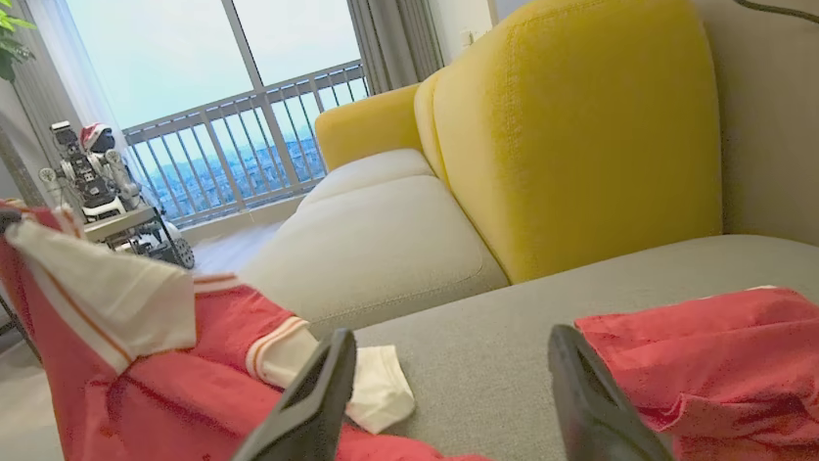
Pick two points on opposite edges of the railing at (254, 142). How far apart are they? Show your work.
True size ≈ 82.3 cm
Opposite edges: (240, 95), (272, 201)
Size in pixels = sqrt((272 - 240)^2 + (201 - 95)^2) = 111 px
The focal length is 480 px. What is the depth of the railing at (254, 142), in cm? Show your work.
Depth = focal length * true size / size in pixels = 480 * 82.3 / 111 = 355.9 cm
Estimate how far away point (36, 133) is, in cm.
325.1
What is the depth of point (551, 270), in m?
0.710
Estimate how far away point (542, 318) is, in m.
0.447
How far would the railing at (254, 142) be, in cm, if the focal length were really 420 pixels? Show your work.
Depth = focal length * true size / size in pixels = 420 * 82.3 / 111 = 311.4 cm
